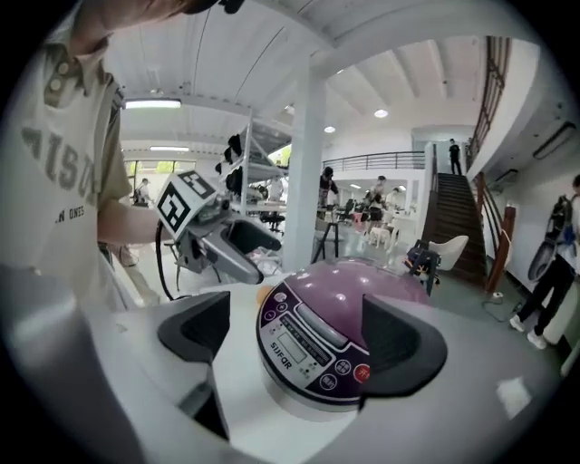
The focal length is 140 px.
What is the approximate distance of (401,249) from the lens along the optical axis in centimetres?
273.0

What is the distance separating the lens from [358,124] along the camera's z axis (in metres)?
5.057

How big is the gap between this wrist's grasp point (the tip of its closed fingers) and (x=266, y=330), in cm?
8.8

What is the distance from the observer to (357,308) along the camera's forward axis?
0.153m

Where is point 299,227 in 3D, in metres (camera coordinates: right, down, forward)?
(0.050, -0.004, 1.310)

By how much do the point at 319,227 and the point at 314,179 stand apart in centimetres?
51.3

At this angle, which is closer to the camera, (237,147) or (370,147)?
(237,147)

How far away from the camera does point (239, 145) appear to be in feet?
4.110

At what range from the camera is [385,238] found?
2.765m

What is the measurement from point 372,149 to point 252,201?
19.484ft

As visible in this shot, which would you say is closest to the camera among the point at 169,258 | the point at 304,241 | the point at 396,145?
the point at 304,241

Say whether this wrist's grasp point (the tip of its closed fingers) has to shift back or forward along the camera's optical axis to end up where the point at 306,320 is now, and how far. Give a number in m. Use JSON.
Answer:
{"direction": "forward", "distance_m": 0.044}

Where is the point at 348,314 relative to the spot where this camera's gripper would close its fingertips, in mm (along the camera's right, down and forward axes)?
(74, 55, 40)

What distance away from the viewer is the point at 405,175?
4045 millimetres

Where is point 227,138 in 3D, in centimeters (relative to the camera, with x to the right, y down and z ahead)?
(-198.9, -266.4, 335.0)

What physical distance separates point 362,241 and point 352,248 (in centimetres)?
69.3

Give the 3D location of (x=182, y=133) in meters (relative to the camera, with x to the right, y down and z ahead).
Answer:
(-3.082, -2.614, 2.663)

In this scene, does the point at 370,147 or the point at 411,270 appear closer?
the point at 411,270

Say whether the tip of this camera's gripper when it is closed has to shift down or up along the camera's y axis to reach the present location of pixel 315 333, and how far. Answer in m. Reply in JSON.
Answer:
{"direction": "down", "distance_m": 0.068}

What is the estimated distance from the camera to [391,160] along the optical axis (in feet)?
14.661

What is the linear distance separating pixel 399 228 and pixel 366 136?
487.2 cm

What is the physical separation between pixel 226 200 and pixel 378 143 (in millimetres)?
6790

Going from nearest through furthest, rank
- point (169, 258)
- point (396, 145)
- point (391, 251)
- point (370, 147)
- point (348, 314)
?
point (348, 314) → point (169, 258) → point (391, 251) → point (396, 145) → point (370, 147)

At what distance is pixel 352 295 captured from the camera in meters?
0.173

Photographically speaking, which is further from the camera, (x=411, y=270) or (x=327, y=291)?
(x=411, y=270)

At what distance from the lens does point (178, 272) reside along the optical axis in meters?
1.271

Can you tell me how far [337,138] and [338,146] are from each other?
0.468 meters
